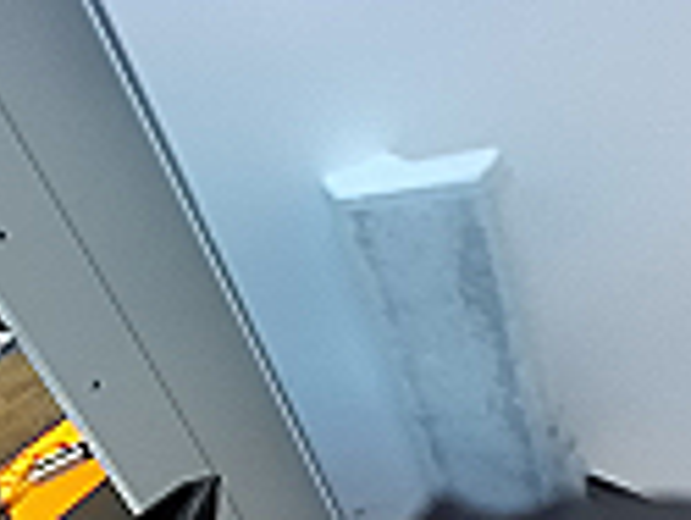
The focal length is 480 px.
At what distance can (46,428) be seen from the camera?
202.4 cm

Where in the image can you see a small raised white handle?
[450, 334]

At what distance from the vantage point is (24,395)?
2.372 meters

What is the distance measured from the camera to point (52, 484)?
1.719 metres

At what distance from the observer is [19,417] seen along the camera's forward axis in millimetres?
2191
